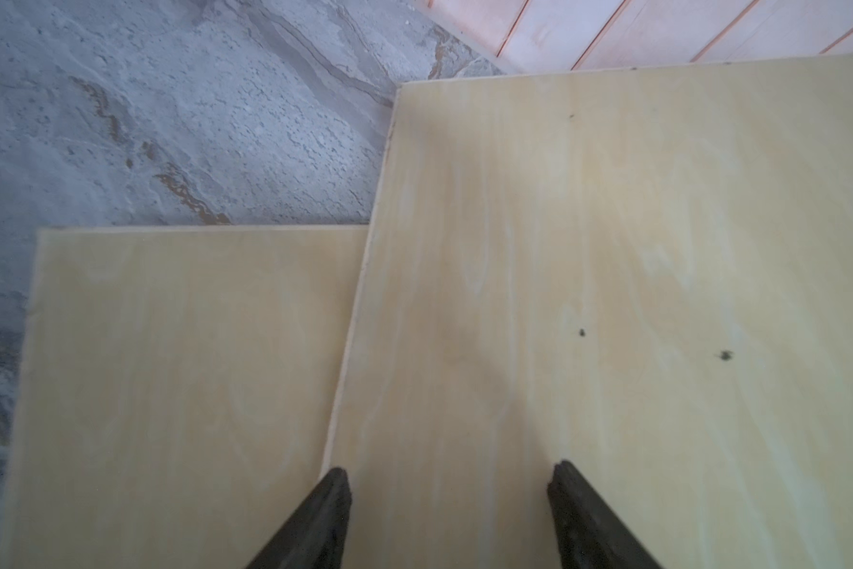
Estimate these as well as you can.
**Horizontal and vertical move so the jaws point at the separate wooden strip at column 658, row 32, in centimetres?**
Right 15.8 cm, up 14.4 cm.

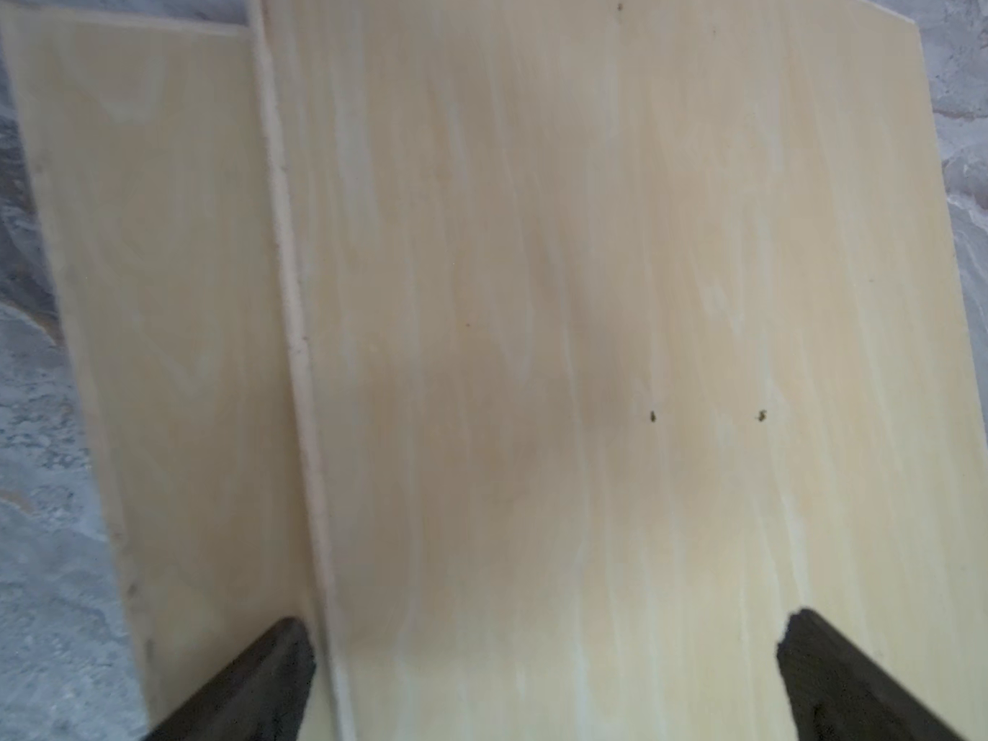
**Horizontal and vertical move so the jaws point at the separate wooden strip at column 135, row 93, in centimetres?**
Left 8.0 cm, up 8.9 cm.

